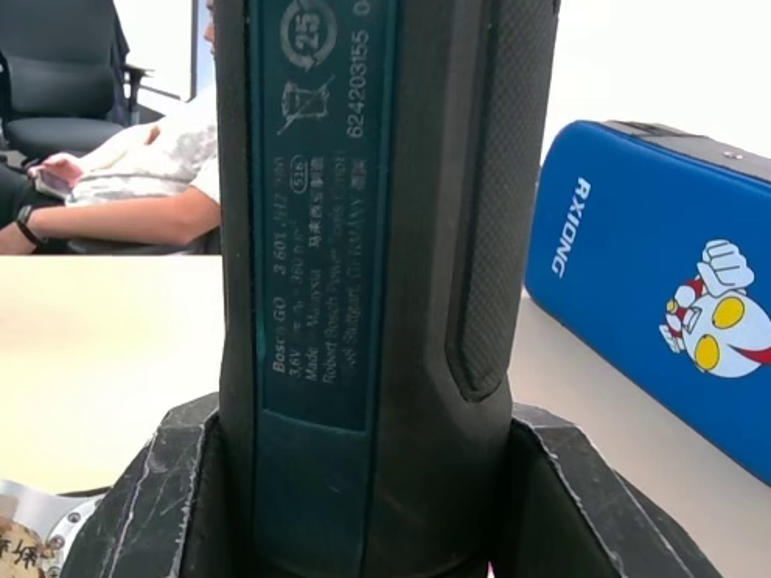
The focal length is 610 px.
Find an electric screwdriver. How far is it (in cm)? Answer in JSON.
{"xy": [381, 97], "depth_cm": 5.6}
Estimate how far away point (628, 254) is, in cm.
53.4
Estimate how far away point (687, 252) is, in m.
0.481
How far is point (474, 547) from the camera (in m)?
0.077
